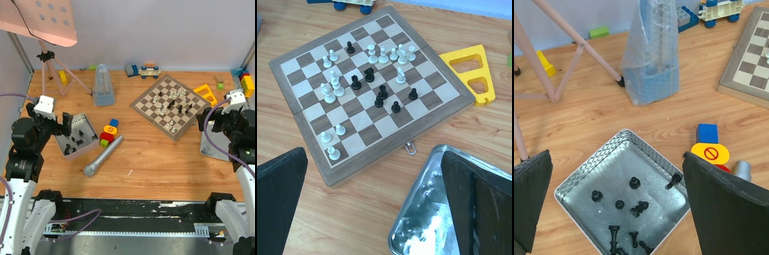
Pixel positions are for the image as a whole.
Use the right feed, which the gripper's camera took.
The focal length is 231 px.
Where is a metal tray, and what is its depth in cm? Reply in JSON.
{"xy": [587, 175], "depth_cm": 42.4}
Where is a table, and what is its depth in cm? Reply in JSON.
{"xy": [565, 114], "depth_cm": 50.3}
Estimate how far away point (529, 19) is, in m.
0.56
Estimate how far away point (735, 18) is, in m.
0.59
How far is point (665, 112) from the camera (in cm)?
48.1
